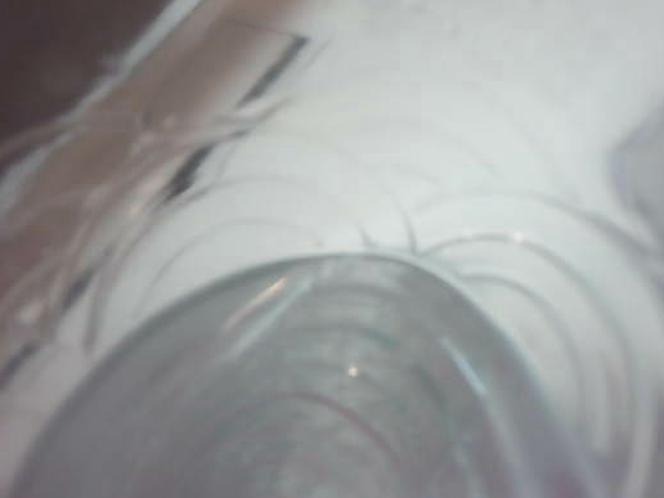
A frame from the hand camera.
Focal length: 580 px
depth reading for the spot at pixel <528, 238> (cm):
24.3
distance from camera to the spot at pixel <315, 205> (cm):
30.5
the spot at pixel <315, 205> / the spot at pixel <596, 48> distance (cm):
16.1
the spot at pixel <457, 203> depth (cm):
26.8
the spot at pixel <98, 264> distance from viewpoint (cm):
34.9
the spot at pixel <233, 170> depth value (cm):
34.8
